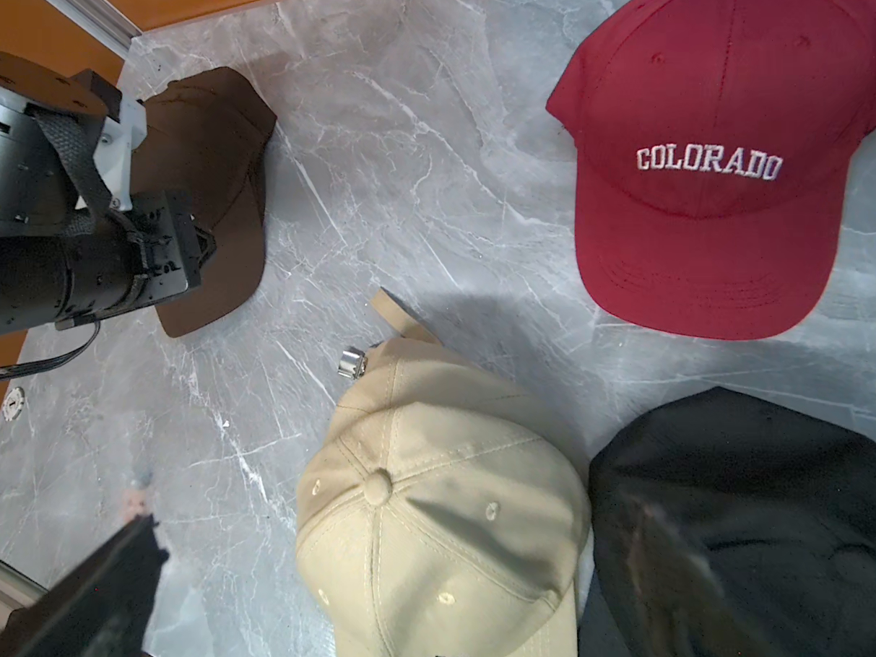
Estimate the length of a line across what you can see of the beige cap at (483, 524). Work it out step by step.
Actual size ≈ 17.1 cm
Edge pixels: (299, 524), (588, 524)
Apparent size = 588 - 299 = 289 px
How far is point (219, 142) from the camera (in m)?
0.525
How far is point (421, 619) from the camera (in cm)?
25.9
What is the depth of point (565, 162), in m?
0.417
